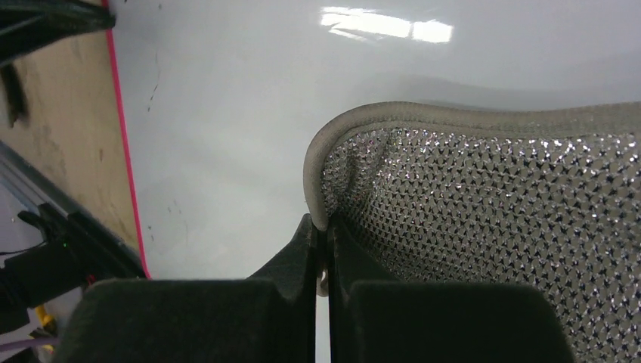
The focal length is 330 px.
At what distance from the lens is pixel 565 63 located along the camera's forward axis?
0.296 ft

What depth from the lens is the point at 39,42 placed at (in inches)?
7.55

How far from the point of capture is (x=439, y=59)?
108mm

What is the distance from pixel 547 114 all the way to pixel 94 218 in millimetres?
417

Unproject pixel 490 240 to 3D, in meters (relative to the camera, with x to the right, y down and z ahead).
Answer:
(0.052, 0.017, 0.103)

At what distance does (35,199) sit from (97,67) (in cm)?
35.1

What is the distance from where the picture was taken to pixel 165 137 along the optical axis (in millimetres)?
217

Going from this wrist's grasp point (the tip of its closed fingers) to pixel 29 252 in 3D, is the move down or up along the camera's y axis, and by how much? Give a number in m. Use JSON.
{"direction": "down", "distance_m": 0.048}

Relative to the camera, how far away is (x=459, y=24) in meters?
0.102

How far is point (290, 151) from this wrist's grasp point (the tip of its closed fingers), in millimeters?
46

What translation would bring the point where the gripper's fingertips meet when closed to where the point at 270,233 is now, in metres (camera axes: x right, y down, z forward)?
(-0.030, 0.001, 0.038)

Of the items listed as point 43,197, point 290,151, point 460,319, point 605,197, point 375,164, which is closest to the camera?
point 460,319

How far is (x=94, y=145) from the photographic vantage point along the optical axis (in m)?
0.293

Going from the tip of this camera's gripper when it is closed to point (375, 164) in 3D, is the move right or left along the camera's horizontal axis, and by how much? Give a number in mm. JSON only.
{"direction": "right", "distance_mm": 19}

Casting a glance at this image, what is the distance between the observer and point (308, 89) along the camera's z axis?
0.141 m

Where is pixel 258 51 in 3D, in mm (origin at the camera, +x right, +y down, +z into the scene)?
(-31, -61, 150)

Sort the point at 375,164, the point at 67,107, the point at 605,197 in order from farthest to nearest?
1. the point at 67,107
2. the point at 375,164
3. the point at 605,197

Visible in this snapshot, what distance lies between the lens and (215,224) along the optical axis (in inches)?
8.51

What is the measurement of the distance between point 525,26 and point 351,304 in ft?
0.318

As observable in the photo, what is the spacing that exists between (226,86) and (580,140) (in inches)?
5.93

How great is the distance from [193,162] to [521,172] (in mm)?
182

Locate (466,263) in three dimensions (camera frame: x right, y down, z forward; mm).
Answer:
(47, 26, 109)

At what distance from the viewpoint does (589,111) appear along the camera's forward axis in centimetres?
8.6

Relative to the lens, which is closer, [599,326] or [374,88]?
[599,326]

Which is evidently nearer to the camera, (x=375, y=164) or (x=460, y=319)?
(x=460, y=319)

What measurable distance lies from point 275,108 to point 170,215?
14.5cm

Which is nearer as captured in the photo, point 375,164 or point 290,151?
point 375,164
